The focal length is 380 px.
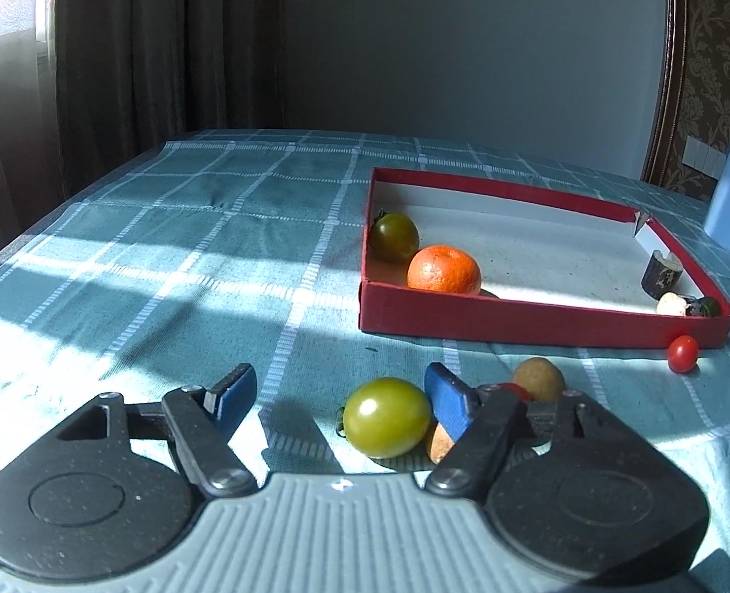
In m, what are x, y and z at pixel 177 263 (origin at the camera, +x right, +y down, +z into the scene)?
(-0.133, -0.023, 0.245)

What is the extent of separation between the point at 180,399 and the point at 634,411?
221 mm

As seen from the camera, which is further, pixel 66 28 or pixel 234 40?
pixel 234 40

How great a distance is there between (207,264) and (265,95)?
109.8 cm

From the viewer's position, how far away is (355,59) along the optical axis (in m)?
1.037

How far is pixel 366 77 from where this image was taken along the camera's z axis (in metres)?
1.065

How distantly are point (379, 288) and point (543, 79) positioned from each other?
3.545 feet

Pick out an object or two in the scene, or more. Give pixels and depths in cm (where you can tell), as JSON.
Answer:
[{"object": "red cherry tomato", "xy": [682, 354]}, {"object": "brown round fruit", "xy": [538, 379], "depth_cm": 16.0}, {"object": "checked teal tablecloth", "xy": [174, 241], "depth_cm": 26.9}, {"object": "dark green tomato", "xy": [393, 237], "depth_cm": 24.6}, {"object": "red shallow box", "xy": [504, 314], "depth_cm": 19.3}]

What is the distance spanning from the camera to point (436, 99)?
1042 mm

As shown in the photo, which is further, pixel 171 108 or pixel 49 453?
pixel 171 108

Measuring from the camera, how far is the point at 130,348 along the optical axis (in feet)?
0.574

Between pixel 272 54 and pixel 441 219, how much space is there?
1.094 m

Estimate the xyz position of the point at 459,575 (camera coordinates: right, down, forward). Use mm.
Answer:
(14, 39, 41)

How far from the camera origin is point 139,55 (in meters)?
0.574

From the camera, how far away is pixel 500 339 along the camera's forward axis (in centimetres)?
20.6

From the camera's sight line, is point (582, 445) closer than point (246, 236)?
Yes

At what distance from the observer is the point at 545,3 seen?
755mm

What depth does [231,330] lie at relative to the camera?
200mm
